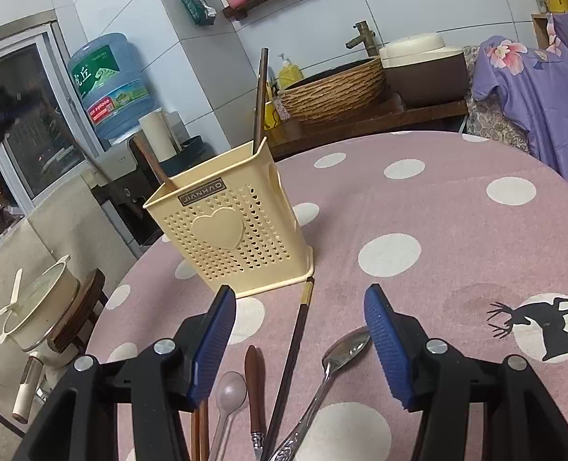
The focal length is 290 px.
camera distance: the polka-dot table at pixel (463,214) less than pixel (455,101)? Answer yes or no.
yes
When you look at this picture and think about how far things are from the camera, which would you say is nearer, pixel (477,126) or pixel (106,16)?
pixel (477,126)
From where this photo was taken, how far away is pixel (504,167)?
12.6in
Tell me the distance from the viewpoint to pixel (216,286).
13.8in
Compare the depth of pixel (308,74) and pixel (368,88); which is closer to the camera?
pixel (368,88)
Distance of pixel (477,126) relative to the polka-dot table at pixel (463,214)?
19.9in
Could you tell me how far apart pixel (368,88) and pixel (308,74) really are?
18.6in
